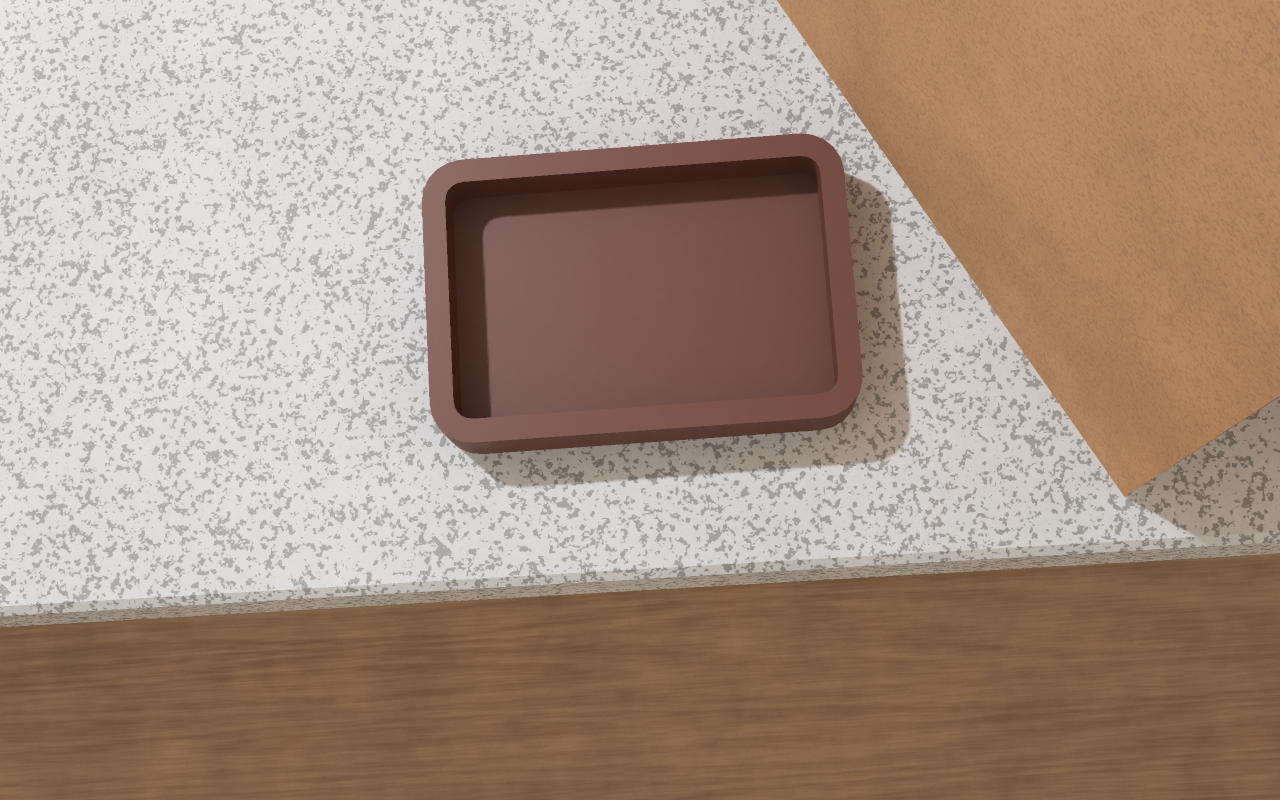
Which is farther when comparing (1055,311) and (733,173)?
(733,173)

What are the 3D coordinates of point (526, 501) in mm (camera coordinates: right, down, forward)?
(-25, 22, 384)

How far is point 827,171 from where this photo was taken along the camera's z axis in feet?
1.247

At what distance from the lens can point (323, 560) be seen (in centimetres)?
38.3

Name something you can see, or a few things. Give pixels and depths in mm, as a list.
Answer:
- tray [640,294]: 389 mm

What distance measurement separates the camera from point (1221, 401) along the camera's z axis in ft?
0.966

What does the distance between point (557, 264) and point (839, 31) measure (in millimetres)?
80

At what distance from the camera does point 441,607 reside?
1143 millimetres

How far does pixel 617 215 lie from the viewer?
39.3 centimetres

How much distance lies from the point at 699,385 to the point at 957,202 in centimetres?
6.9

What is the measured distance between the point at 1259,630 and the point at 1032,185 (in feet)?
2.883

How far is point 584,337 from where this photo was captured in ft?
1.271

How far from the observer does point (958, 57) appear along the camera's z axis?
31.6cm

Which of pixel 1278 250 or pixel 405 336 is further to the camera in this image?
pixel 405 336

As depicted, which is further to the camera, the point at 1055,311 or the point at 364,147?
the point at 364,147

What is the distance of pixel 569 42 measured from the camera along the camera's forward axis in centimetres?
40.5

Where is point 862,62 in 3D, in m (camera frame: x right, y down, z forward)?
(0.048, -0.072, 0.371)

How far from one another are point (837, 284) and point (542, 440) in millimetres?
72
